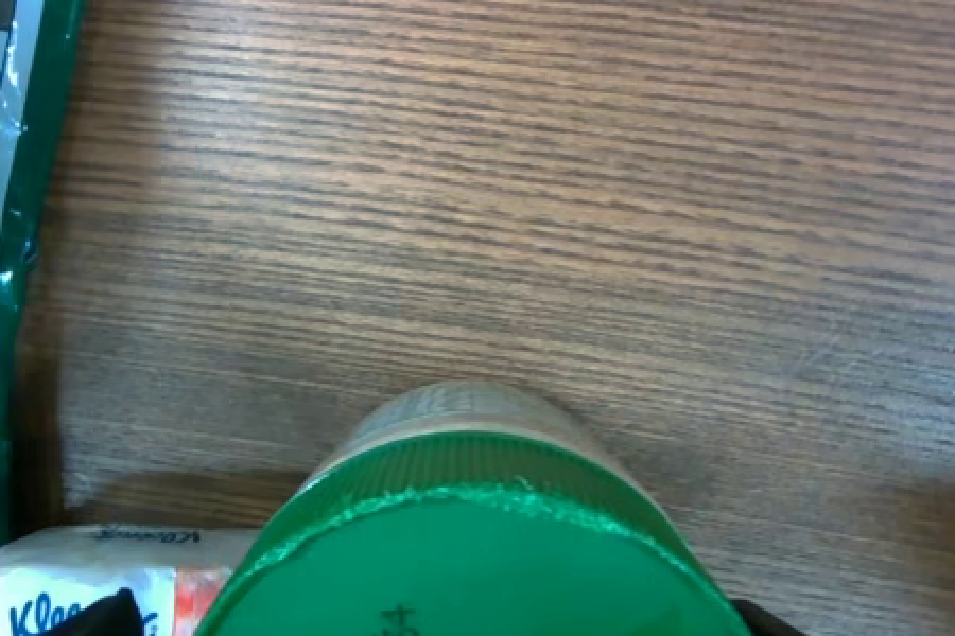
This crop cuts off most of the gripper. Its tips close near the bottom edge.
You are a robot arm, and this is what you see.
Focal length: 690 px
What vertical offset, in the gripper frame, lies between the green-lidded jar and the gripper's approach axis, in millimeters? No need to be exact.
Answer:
Move 23 mm up.
